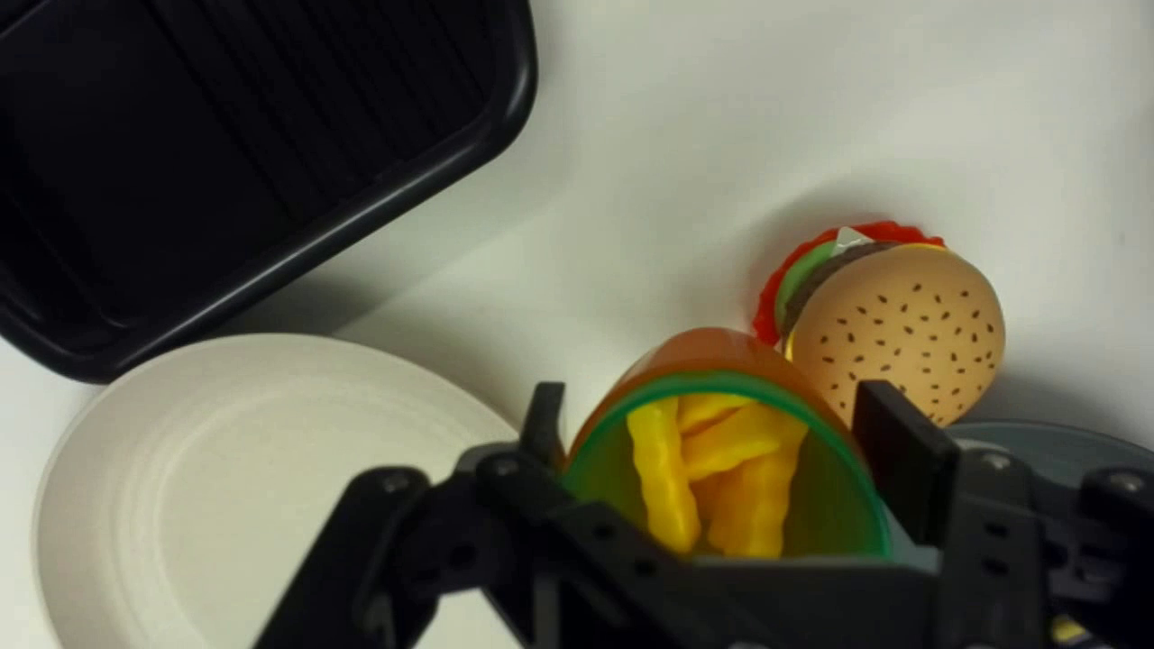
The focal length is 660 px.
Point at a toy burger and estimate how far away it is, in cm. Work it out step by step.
Pixel: (902, 334)
Endpoints: (803, 244), (974, 403)
Apparent span = sqrt((974 - 803)**2 + (403 - 244)**2) = 233 px
Real span ~ 7.9 cm
Distance from the camera = focal length * real span / apparent span = 660 * 7.9 / 233 = 22.4 cm
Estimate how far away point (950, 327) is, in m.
0.209
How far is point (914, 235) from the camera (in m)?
0.242
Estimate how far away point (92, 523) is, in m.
0.286
